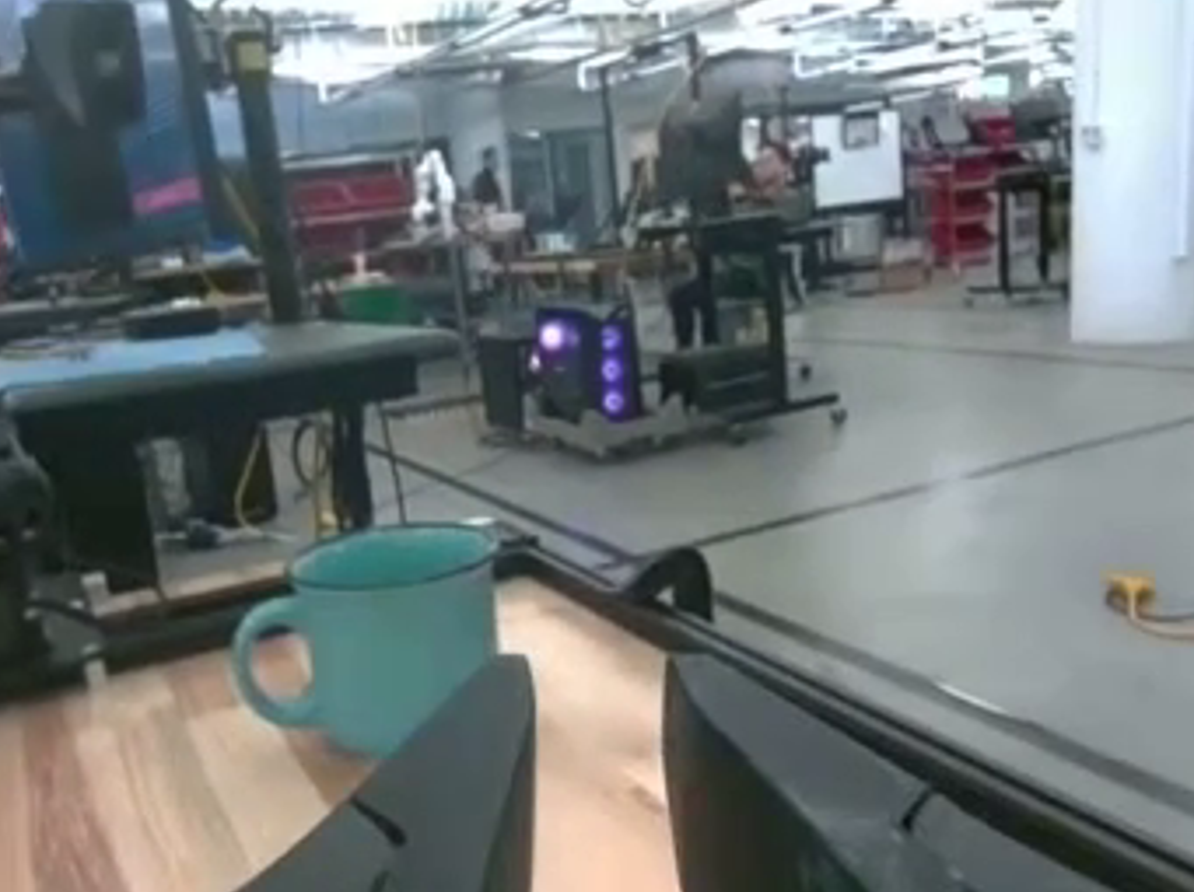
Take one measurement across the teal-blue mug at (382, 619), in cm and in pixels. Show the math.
True size ≈ 14.5 cm
Edge pixels: (278, 723), (472, 530)
Size in pixels = √((472 − 278)² + (723 − 530)²) = 274 px
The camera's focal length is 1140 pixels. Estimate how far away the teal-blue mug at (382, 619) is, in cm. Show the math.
Depth = focal length × true size ÷ size in pixels = 1140 × 14.5 ÷ 274 = 60.3 cm
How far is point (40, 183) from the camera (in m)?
1.272
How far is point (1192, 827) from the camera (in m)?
1.956
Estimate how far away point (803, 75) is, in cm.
610.3
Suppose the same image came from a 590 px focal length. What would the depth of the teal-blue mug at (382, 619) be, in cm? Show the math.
Depth = focal length × true size ÷ size in pixels = 590 × 14.5 ÷ 274 = 31.2 cm
